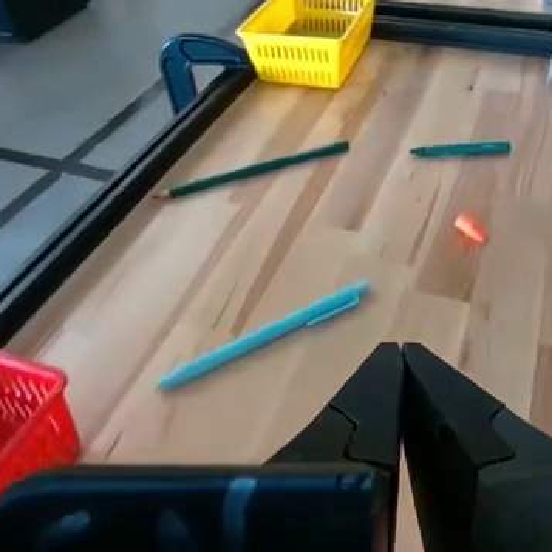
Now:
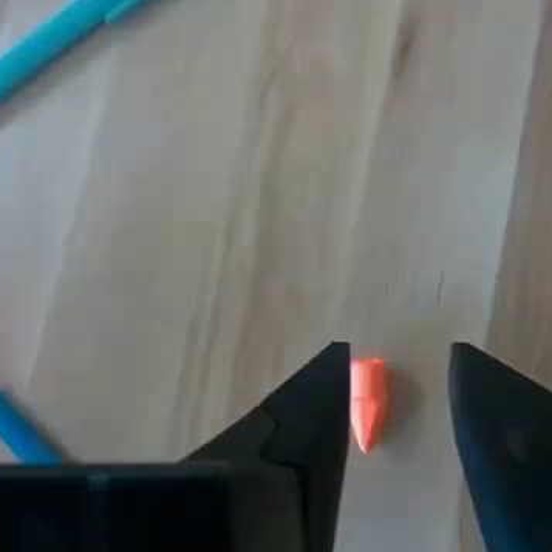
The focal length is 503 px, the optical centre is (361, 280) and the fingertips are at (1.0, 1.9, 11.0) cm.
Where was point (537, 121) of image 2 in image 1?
[538, 402]
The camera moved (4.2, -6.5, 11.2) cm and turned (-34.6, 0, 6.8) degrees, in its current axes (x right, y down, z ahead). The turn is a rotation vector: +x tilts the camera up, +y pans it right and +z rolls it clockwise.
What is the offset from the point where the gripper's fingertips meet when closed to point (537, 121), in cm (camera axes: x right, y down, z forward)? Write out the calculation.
Same point in image 1: (538, 402)
Lens distortion: small
Corrected for the turn = (538, 402) rotated by (34.6, 0, -6.8) degrees = (542, 64)
Disparity in y = 64 − 121 = -57 px
Pixels from centre = 64 − 280 = -216 px
Depth = (focal length × move down − pixels from centre × move ahead) / disparity = (503 × (-6.5) − (-216) × 11.2) / (-57) = (-3269.5 − (-2419.2)) / (-57) = -850.3 / (-57) = 14.9 cm
Right of the camera = (x − centre x) × depth / focal length = (537 − 361) × 14.9 / 503 = 5.2 cm
Down from the camera = (y − centre y) × depth / focal length = (121 − 280) × 14.9 / 503 = -4.7 cm
Offset = (right, down, depth) − fingertips = (5.2, -4.7, 14.9) − (1.0, 1.9, 11.0) = (4.2, -6.6, 3.9) cm
Between the fingers? no
